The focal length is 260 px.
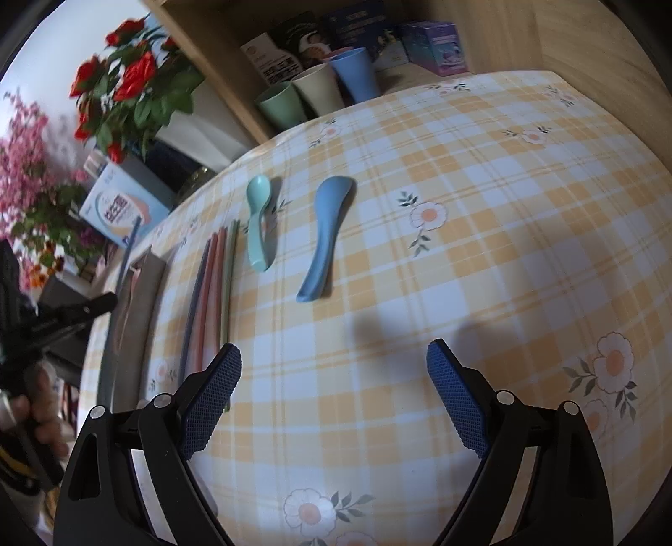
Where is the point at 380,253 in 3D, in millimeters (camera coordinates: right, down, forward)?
(37, -19, 194)

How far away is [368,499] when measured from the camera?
110 millimetres

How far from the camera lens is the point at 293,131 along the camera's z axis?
36.6 cm

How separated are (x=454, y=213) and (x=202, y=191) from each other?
1.476ft

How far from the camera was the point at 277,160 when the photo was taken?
0.351 m

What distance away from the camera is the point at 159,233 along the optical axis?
18.62 inches

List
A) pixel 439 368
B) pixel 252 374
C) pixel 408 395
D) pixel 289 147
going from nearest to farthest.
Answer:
pixel 439 368, pixel 408 395, pixel 252 374, pixel 289 147

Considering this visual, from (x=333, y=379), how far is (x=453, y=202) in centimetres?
16.1

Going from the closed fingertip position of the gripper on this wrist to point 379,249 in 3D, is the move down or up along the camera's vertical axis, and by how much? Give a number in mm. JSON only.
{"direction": "up", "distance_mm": 59}

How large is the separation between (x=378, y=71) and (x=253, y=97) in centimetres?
33.5

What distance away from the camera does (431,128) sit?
0.811 ft

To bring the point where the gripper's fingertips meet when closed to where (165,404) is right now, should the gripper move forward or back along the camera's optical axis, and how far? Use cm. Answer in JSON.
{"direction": "back", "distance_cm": 6.4}

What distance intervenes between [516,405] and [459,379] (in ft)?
0.079

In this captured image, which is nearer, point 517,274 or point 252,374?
point 517,274

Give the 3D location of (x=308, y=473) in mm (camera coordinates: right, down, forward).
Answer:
(-15, 125, 132)

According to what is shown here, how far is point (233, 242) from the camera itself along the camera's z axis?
0.289 metres

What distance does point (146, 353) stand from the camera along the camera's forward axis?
278mm

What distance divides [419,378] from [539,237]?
0.130 meters

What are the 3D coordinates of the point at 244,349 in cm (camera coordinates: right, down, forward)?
(-7.3, 5.9, 20.5)

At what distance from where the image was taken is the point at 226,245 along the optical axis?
29.5cm

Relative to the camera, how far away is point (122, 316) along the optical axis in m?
0.330

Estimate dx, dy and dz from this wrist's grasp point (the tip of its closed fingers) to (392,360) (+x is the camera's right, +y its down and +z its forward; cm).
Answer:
(3.6, 1.3, 2.1)

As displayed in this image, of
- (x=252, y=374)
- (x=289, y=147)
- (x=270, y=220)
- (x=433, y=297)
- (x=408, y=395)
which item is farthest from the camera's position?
(x=289, y=147)

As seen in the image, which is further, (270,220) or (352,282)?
(270,220)

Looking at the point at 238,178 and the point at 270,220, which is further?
the point at 238,178

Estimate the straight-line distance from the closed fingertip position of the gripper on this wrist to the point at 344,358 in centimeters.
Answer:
3.9

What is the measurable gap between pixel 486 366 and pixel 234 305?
0.711 ft
